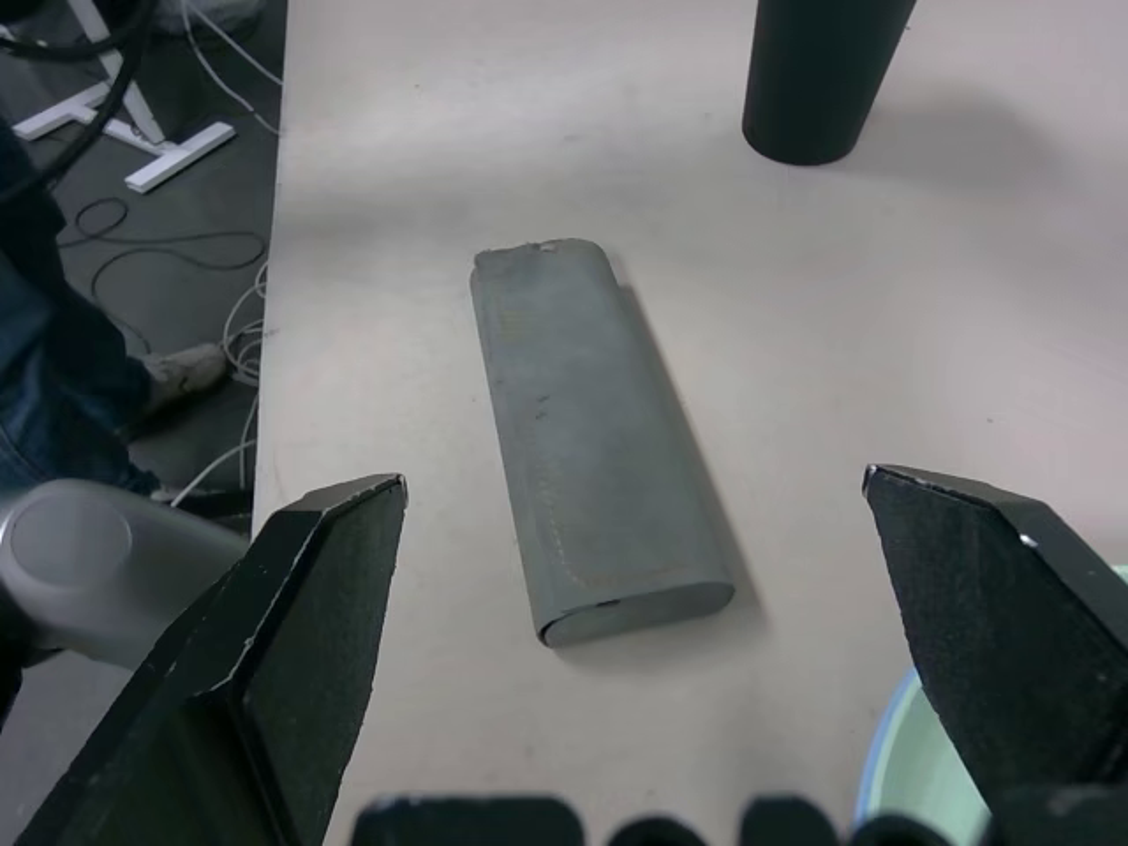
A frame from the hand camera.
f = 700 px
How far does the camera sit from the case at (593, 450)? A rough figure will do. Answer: About 22 centimeters.
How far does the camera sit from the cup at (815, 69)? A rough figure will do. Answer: About 31 centimeters.
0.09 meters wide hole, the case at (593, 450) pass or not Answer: yes
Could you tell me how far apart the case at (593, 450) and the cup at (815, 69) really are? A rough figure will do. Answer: That's roughly 21 centimeters.
